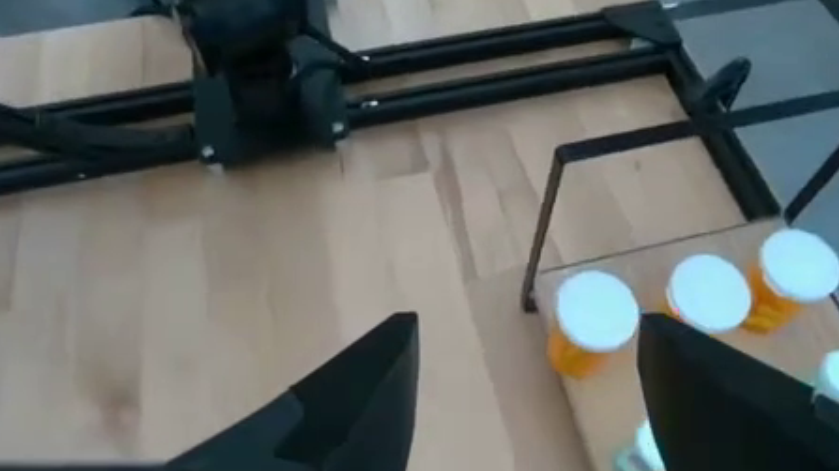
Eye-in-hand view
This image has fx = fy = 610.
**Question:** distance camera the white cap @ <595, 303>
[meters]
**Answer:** 0.338 meters

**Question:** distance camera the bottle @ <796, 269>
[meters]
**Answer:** 0.350 meters

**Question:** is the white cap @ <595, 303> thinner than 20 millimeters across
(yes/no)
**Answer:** no

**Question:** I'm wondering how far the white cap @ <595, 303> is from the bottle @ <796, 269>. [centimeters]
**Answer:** 12.2 centimeters

